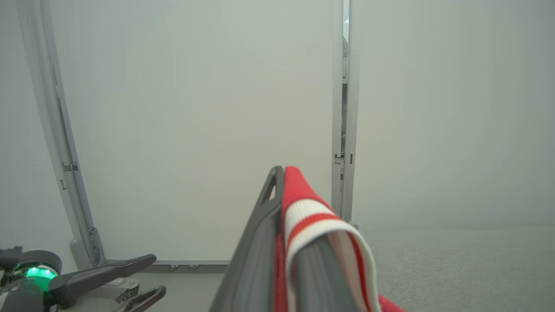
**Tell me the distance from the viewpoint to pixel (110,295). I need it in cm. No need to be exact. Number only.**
76

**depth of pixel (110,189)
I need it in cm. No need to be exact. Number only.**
81

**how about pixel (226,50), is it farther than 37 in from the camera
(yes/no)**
no

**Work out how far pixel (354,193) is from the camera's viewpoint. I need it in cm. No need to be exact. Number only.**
77

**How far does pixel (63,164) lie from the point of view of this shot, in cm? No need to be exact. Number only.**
72

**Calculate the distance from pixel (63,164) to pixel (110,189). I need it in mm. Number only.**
170

